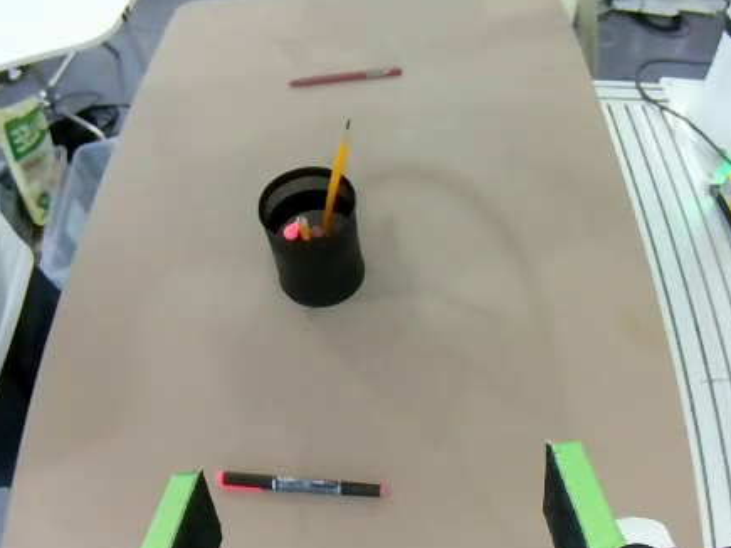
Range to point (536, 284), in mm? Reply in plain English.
It's about 558 mm away.

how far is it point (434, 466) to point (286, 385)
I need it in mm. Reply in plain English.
My estimate is 145 mm.

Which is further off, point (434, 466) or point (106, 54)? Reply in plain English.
That would be point (106, 54).

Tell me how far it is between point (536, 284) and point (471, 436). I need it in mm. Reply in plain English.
Around 163 mm, point to point.

